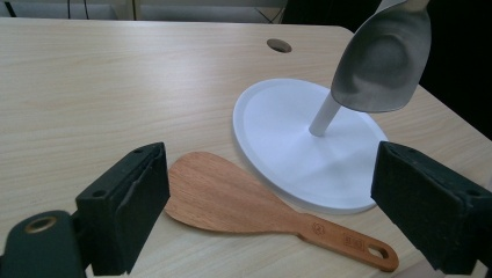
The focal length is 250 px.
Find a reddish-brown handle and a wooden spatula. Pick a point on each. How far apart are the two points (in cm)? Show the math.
Reddish-brown handle: pixel (322, 233), depth ≈ 22.0 cm
Wooden spatula: pixel (221, 200), depth ≈ 22.1 cm
Gap across the image ≈ 9.3 cm
Depth gap = 22.1 − 22.0 = 0.1 cm
Straight-line distance = √(gap across the image² + depth gap²) = √(9.3² + 0.1²) = 9.3 cm
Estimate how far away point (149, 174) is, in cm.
7.8
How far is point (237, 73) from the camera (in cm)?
36.7
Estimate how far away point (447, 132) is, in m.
0.392
